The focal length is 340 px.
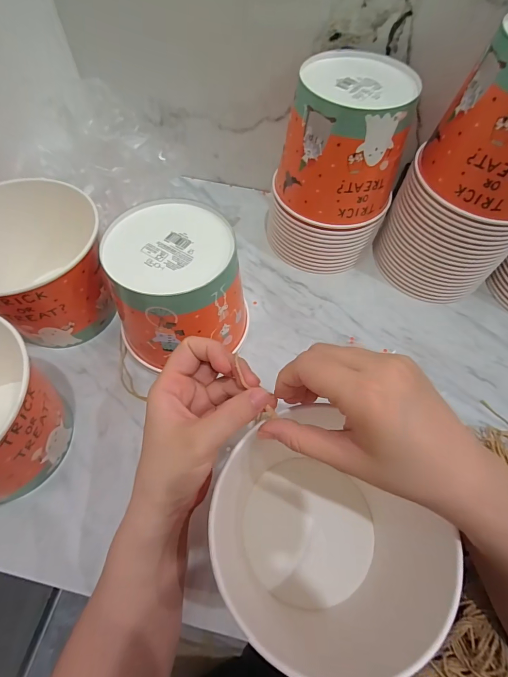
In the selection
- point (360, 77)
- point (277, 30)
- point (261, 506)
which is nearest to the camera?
point (261, 506)

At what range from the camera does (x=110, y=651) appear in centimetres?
24.7

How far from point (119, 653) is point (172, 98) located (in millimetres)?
668

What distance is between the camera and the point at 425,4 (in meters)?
0.370

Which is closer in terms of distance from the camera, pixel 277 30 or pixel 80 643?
pixel 80 643

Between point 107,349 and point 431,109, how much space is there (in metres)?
0.524

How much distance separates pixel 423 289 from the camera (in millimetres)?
485

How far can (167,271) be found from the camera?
33.1cm

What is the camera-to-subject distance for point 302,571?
32.0cm

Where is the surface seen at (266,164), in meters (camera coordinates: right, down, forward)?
(0.021, -0.289, 0.570)

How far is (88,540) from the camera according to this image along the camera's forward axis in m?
0.338

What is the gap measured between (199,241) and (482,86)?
11.96 inches

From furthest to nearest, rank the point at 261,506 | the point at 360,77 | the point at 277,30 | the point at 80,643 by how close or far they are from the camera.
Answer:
the point at 277,30 → the point at 360,77 → the point at 261,506 → the point at 80,643

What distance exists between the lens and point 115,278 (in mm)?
312

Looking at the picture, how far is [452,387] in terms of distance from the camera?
1.425ft

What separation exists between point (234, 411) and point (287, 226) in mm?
326

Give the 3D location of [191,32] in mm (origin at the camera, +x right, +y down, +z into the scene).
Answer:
(-90, -438, 490)

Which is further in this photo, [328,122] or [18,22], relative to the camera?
[18,22]

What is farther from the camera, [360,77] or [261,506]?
[360,77]

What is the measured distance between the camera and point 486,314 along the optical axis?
492 millimetres

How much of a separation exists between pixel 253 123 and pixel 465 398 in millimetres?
478

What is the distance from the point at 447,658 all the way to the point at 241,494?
0.680 feet

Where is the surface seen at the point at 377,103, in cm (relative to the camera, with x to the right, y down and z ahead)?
(13.0, -24.7, 36.0)
